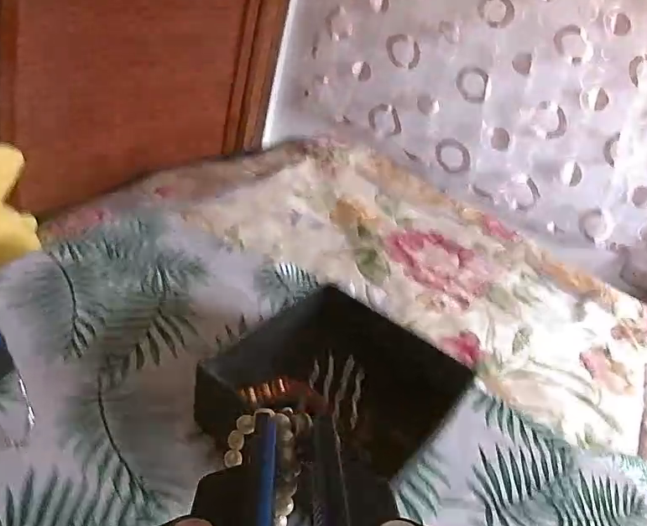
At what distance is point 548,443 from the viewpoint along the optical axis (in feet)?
1.163

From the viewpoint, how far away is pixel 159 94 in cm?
112.0

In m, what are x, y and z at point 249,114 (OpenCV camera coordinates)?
(-0.209, -0.433, 1.451)

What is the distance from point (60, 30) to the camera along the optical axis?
0.806 metres

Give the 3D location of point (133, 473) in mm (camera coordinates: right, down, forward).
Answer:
(-110, 121, 268)

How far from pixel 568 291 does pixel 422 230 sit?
40.5 cm

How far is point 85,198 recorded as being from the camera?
41.56 inches

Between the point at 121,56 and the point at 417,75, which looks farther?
the point at 417,75

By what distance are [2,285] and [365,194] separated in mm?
1054

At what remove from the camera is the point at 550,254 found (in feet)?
4.307

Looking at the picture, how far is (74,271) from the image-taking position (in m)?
0.411

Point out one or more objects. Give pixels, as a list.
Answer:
- pearl necklace (289, 460)

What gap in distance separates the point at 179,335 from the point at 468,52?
1.894 meters

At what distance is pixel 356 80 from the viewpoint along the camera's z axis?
7.148 ft

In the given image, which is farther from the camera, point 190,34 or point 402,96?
point 402,96

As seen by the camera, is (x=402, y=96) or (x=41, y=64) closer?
(x=41, y=64)

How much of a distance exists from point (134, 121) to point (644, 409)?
1252mm

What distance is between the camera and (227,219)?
1017mm
